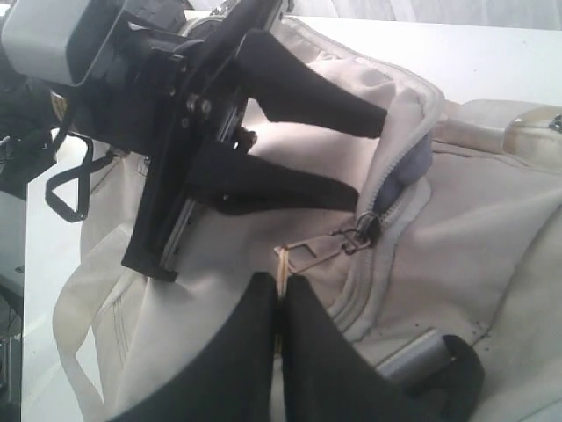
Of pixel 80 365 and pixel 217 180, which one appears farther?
pixel 80 365

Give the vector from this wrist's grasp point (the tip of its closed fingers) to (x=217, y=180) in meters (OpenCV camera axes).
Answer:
(-0.026, -0.037, 0.061)

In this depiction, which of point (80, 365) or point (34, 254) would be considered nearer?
point (80, 365)

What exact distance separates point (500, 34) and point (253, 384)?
64.7cm

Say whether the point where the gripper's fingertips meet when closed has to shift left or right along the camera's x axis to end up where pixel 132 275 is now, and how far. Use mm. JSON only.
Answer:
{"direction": "left", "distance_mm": 131}

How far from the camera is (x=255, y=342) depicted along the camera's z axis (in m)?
0.082

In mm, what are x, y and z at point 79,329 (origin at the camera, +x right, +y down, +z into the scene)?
(-183, 124, 397)

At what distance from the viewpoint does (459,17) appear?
77.4cm

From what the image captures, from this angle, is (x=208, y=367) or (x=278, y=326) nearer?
(x=208, y=367)

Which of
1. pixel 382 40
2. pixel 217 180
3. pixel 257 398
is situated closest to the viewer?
pixel 257 398

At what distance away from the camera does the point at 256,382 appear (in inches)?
2.74

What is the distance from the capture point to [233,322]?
0.293ft

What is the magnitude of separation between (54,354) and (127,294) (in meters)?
0.216

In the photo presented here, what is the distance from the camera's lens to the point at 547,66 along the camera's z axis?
49.1 centimetres

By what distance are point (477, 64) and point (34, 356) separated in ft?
2.170

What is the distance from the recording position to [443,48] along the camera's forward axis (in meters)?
0.630

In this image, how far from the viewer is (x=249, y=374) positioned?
2.80 inches

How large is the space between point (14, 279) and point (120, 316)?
4.723ft

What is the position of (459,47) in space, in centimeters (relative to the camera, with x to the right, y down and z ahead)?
(25.1, -20.4, 61.1)

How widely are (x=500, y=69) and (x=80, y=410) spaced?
59.6 cm

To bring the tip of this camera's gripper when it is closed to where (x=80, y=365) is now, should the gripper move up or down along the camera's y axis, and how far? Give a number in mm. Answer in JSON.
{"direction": "down", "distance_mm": 126}

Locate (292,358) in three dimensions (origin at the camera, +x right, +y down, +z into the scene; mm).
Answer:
(2, 31, 82)

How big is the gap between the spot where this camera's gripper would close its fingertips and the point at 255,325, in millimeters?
34

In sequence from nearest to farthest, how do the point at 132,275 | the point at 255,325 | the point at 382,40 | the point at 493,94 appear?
1. the point at 255,325
2. the point at 132,275
3. the point at 493,94
4. the point at 382,40

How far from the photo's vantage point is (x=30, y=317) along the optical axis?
603 mm

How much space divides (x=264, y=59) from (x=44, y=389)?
47.4 cm

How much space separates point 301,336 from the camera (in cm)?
8.5
